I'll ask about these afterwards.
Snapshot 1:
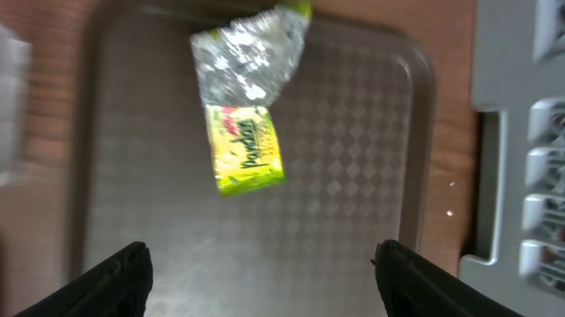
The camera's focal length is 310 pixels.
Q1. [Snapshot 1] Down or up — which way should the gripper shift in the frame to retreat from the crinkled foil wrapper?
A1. down

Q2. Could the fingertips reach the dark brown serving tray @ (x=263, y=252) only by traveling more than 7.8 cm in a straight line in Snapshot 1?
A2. yes

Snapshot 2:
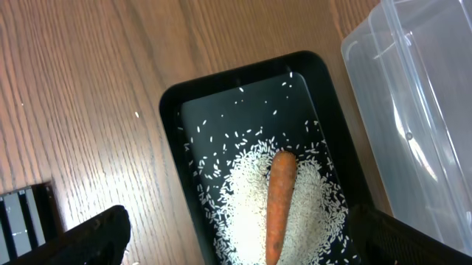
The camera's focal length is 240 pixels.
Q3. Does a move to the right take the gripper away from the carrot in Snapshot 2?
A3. no

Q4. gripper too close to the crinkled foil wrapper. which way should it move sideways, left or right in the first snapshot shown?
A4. right

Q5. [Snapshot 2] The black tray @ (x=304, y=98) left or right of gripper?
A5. right

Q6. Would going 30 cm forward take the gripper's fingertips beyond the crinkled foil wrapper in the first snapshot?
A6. yes

